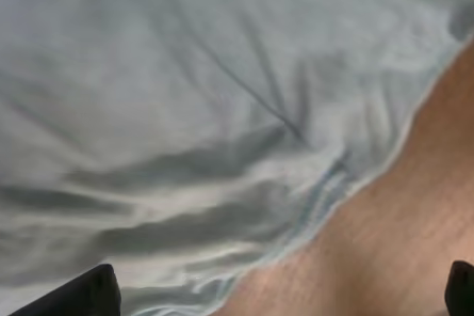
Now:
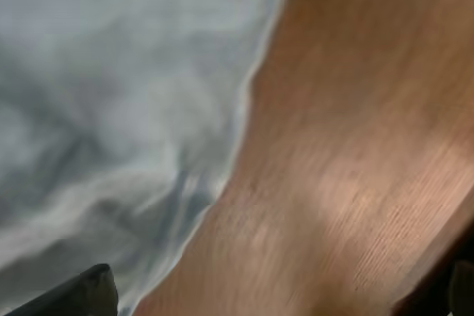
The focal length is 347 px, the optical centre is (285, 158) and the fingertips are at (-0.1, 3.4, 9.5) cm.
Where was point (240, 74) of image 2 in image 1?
[411, 103]
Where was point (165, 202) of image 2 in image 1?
[311, 190]
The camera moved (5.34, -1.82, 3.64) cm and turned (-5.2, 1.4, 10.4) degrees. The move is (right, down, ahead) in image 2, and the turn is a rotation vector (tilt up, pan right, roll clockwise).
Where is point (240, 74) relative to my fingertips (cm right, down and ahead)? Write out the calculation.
In image 1: (411, 103)
Lens distortion: small
Without the rotation = (411, 103) rotated by (5.2, -1.4, -10.4) degrees = (389, 49)
Disparity in x = 389 - 240 = 149 px
Pixels from centre = 389 - 285 = 104 px
Depth = (focal length · move right - pixels from centre · move ahead) / disparity = (347 · 5.34 - 104 · 3.64) / 149 = (1852.98 - 378.56) / 149 = 1474.42 / 149 = 9.9 cm
Right of the camera = (x - centre x) · depth / focal length = (240 - 285) · 9.9 / 347 = -1.3 cm
Down from the camera = (y - centre y) · depth / focal length = (74 - 158) · 9.9 / 347 = -2.4 cm
From the fingertips = (right, down, depth) - fingertips = (-1.3, -2.4, 9.9) - (-0.1, 3.4, 9.5) = (-1.2, -5.8, 0.4) cm
Would the fingertips close on that exact spot? no
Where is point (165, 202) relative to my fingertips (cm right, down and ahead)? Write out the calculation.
In image 1: (311, 190)
Lens distortion: small
Without the rotation = (311, 190) rotated by (5.2, -1.4, -10.4) degrees = (305, 154)
Disparity in x = 305 - 165 = 140 px
Pixels from centre = 305 - 285 = 20 px
Depth = (focal length · move right - pixels from centre · move ahead) / disparity = (347 · 5.34 - 20 · 3.64) / 140 = (1852.98 - 72.8) / 140 = 1780.18 / 140 = 12.7 cm
Right of the camera = (x - centre x) · depth / focal length = (165 - 285) · 12.7 / 347 = -4.4 cm
Down from the camera = (y - centre y) · depth / focal length = (202 - 158) · 12.7 / 347 = 1.6 cm
From the fingertips = (right, down, depth) - fingertips = (-4.4, 1.6, 12.7) - (-0.1, 3.4, 9.5) = (-4.3, -1.8, 3.2) cm
Would the fingertips close on that exact spot? no
